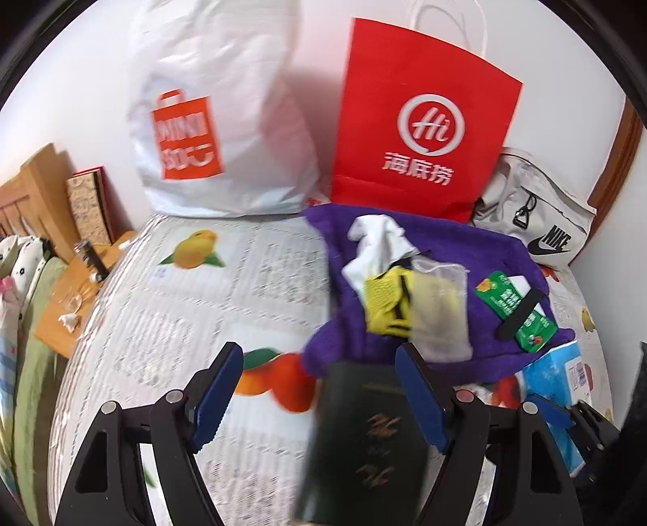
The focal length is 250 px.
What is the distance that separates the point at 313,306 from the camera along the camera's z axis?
0.250 metres

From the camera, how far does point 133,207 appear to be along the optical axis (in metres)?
0.486

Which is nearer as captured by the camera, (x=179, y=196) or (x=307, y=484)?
(x=307, y=484)

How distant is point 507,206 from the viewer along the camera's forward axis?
316 millimetres

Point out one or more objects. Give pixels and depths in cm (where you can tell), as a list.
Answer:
- dark green box (364, 441): 12.4 cm
- purple towel (445, 251): 32.3 cm
- red paper bag (421, 121): 23.9 cm
- white plastic bag (227, 121): 18.5 cm
- grey Nike bag (542, 219)
- fruit-print tablecloth (194, 308): 23.2 cm

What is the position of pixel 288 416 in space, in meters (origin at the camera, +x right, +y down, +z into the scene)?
(-0.025, 0.111, 0.182)

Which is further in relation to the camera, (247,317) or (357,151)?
(357,151)

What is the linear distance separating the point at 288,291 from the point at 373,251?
0.095 metres

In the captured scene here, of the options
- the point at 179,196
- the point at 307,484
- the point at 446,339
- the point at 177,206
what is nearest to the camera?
the point at 307,484

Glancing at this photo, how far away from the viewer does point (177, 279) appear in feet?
0.821

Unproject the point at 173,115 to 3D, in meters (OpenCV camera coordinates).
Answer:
(-0.145, -0.164, 0.174)

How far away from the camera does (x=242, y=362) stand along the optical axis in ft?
0.357

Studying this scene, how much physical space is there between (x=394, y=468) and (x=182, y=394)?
125 millimetres

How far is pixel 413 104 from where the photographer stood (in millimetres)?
223

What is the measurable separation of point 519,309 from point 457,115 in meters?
0.249

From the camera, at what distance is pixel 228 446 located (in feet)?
0.521

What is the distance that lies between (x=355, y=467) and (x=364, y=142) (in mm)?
329

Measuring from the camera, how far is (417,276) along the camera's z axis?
23.3 centimetres
